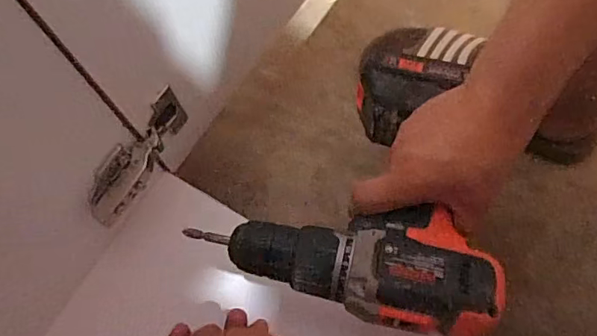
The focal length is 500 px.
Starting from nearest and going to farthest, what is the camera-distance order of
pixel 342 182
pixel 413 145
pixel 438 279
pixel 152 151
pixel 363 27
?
1. pixel 438 279
2. pixel 413 145
3. pixel 152 151
4. pixel 342 182
5. pixel 363 27

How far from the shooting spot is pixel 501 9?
608 mm

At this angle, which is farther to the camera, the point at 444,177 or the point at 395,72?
the point at 395,72

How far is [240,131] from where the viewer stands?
1.824 ft

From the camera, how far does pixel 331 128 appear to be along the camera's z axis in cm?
56.5

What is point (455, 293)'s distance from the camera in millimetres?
321

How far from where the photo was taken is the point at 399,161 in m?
0.36

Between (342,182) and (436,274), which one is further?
(342,182)

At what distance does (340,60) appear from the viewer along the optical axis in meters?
0.59

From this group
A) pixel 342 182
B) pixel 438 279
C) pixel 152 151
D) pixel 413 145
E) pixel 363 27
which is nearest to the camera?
pixel 438 279

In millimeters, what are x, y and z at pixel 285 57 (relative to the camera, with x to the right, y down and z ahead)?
(-15, -131, 588)

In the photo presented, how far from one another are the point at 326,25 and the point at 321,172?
0.19 metres

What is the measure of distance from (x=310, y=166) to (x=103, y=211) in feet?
0.77

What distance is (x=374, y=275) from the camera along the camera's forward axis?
0.33m

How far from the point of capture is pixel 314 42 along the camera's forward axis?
0.60 metres

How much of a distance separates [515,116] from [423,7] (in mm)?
339

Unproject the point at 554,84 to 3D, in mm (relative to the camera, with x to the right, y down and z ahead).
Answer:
(162, -53, 315)

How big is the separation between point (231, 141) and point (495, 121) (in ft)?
0.99

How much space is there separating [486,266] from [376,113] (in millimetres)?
160

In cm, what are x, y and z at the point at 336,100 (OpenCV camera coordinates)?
(4.4, -7.8, 57.6)

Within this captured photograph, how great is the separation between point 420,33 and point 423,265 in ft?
1.09

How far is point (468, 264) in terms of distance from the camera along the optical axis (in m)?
0.33
